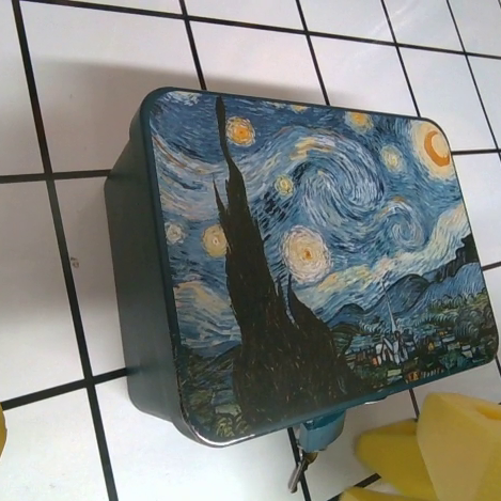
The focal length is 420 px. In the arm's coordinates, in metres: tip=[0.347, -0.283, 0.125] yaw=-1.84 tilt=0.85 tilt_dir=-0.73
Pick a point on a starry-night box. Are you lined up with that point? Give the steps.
Starry-night box: at (298, 272)
Going straight down, the gripper lands at: (95, 394)
Error right in the picture ≈ 0.058 m
Error up in the picture ≈ 0.047 m
Picture right, in the arm's axes = (cos(yaw), sin(yaw)) = (cos(-1.84), sin(-1.84)) = (-0.266, -0.964)
Picture up, in the arm's axes = (-sin(yaw), cos(yaw)) = (0.964, -0.266)
Move = error right × picture right + error up × picture up = 0.058 × (-0.266, -0.964) + 0.047 × (0.964, -0.266) = (0.030, -0.068) m
Target = tip + move = (0.347, -0.283) + (0.030, -0.068) = (0.377, -0.351) m
Length of the move = √(0.030² + (-0.068)²) = 0.074 m
Lined up (within 0.02 m)? 0.074 ≥ 0.02, so no
